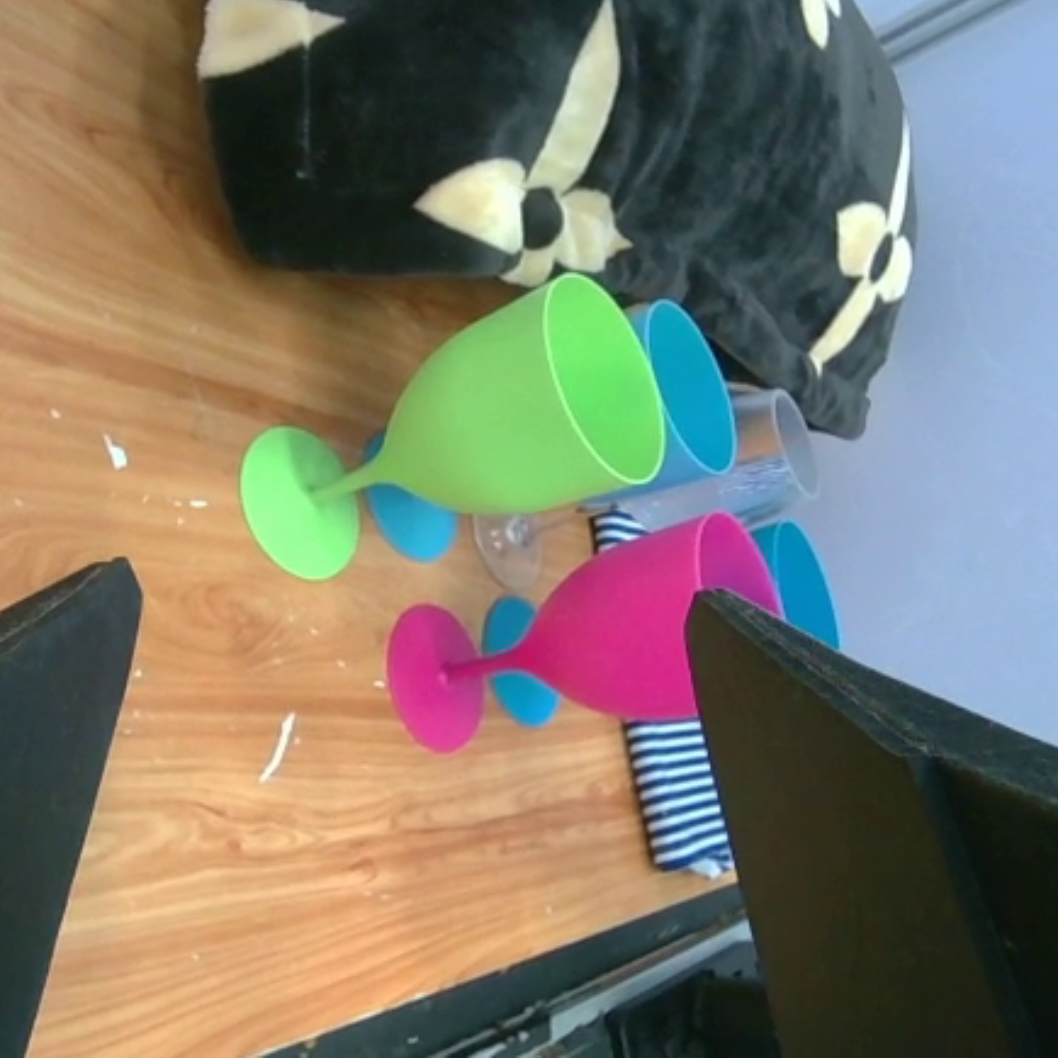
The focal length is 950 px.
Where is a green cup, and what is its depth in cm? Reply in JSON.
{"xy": [531, 414], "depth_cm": 32.7}
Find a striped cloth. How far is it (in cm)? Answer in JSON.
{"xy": [672, 767], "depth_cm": 62.1}
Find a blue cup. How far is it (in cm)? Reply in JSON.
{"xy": [801, 582], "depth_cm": 48.3}
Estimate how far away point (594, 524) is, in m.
0.665
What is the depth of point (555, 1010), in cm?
48.5
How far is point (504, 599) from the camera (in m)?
0.554
